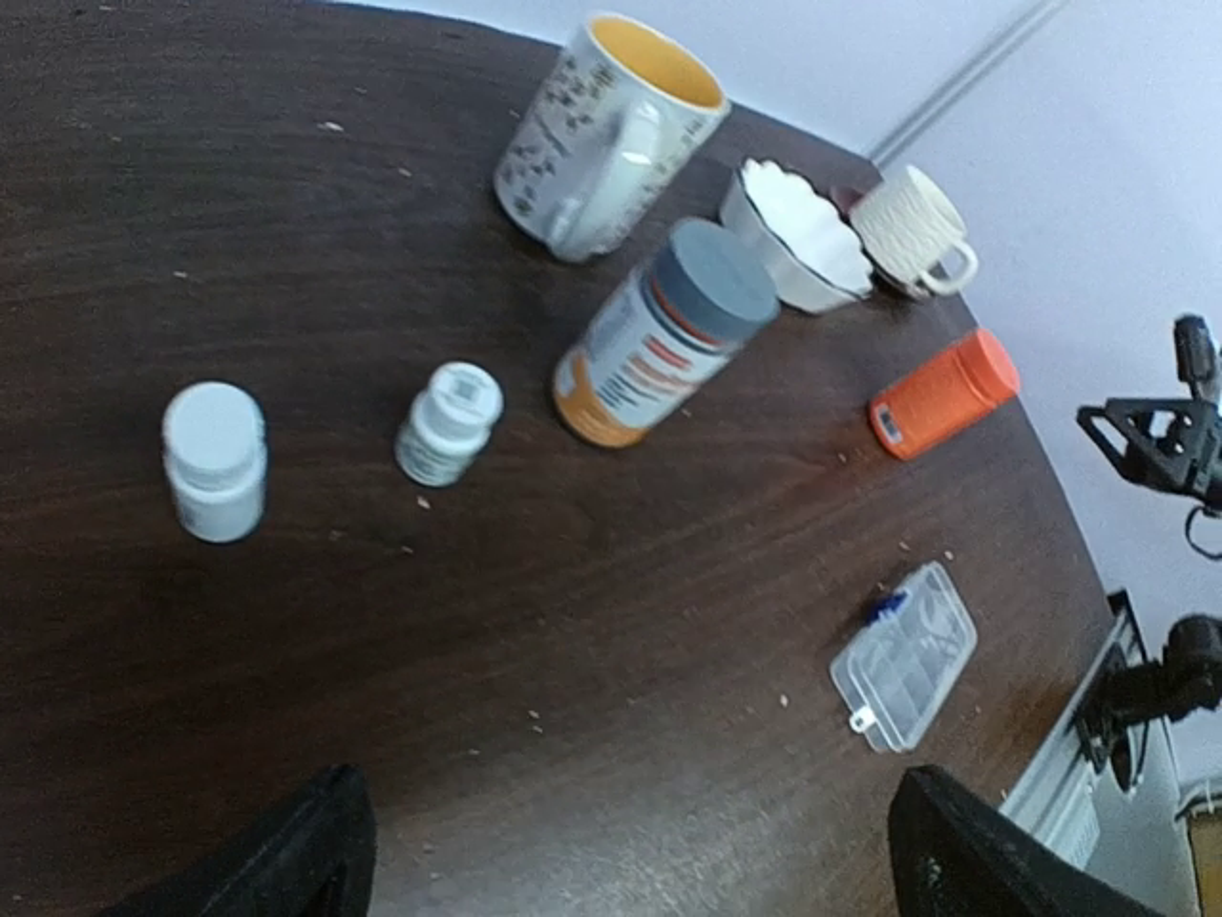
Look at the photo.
| deeper object, the orange bottle located at 969,381 vs the labelled bottle located at 690,306 | The orange bottle |
| the orange bottle located at 969,381–the labelled bottle located at 690,306 distance | 10 in |
| true width of the labelled bottle located at 690,306 | 2 in |
